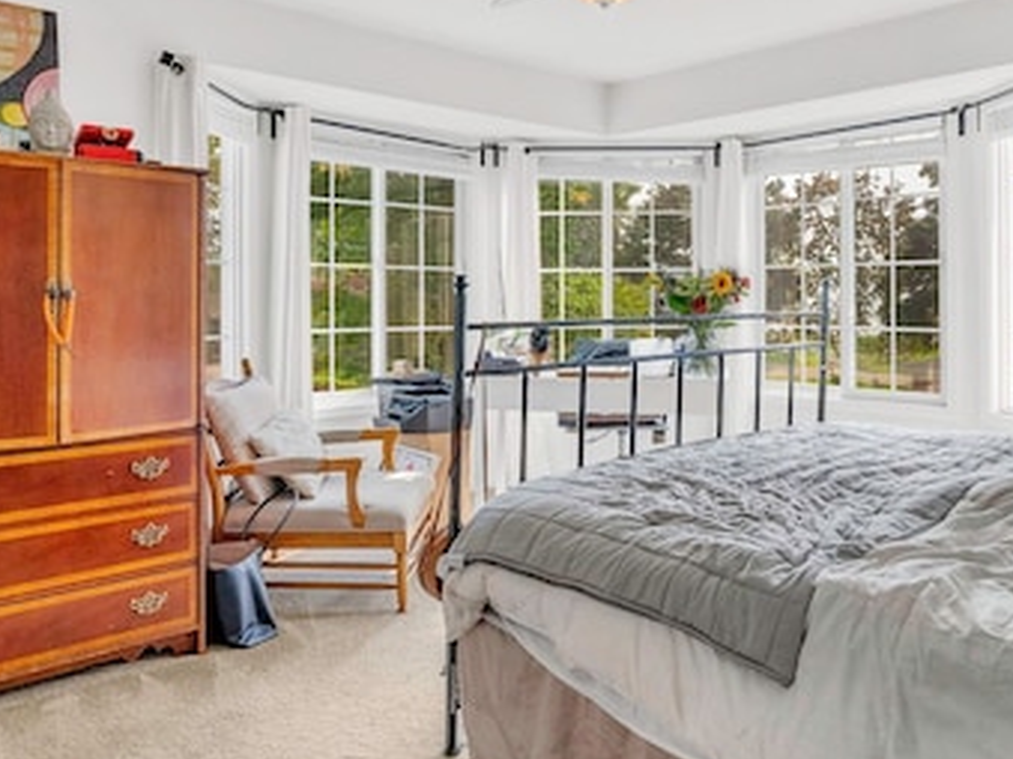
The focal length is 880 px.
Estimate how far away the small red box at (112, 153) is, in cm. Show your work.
Opposite edges: (72, 151), (142, 155)
Real span ≈ 22.3 cm
Apparent span = √((142 - 72)² + (155 - 151)²) = 70 px
Distance from the camera = focal length · real span / apparent span = 880 · 22.3 / 70 = 280.3 cm
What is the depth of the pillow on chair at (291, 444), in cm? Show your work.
Opposite edges: (268, 419), (318, 491)
Real span ≈ 33.1 cm
Apparent span = √((318 - 268)² + (491 - 419)²) = 88 px
Distance from the camera = focal length · real span / apparent span = 880 · 33.1 / 88 = 331.0 cm
